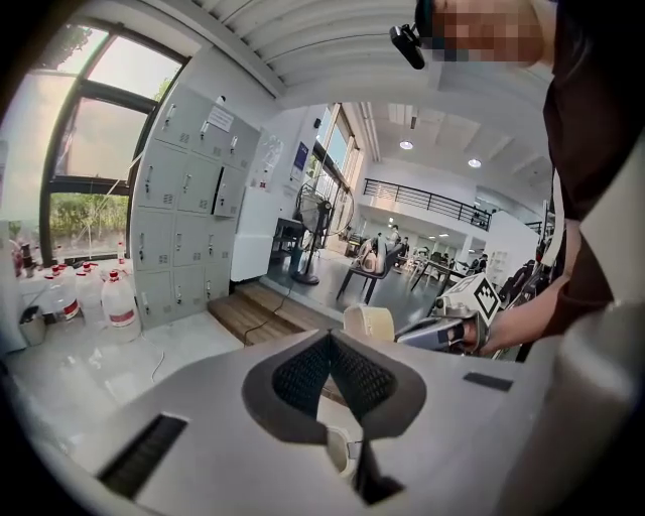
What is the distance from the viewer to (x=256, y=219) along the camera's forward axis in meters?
1.54

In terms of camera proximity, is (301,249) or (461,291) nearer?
(461,291)

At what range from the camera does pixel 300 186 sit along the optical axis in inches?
106.76

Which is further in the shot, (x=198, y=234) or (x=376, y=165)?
(x=376, y=165)

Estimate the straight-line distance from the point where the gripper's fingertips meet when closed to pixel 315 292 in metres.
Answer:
1.75

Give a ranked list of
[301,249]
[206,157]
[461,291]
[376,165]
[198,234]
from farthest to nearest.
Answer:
[376,165] → [301,249] → [198,234] → [206,157] → [461,291]

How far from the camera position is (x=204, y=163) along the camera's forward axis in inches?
35.01

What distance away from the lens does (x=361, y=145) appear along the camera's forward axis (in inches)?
195.99

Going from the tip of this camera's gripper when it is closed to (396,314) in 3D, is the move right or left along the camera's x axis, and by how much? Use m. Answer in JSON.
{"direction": "right", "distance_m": 0.871}

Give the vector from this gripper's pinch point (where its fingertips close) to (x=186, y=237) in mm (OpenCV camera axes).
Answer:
(-1106, -206, 854)

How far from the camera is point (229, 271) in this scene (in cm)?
145.1

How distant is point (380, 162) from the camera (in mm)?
5900

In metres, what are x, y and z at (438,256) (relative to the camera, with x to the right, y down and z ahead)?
(4.178, -0.002, 4.902)

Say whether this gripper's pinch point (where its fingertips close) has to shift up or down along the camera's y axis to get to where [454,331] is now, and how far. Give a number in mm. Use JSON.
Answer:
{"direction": "down", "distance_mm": 54}

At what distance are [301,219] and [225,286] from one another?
6.211 feet

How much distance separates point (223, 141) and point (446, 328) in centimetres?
164.7

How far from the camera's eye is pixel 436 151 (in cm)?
456.6

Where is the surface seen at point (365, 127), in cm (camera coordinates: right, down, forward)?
(133.1, -433.6, 414.8)

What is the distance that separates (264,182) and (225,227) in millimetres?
644

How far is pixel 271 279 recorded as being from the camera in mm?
1816

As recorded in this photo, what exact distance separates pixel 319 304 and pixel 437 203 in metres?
6.34

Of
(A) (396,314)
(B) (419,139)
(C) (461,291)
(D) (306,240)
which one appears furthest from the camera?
(B) (419,139)

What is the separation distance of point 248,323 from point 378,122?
6.32 metres

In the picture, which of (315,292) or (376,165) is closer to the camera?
(315,292)

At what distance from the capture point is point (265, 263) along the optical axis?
183.4 cm

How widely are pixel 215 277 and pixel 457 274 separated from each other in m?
2.97

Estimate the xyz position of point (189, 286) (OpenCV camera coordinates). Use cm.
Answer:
(-119.4, 26.7, 107.7)
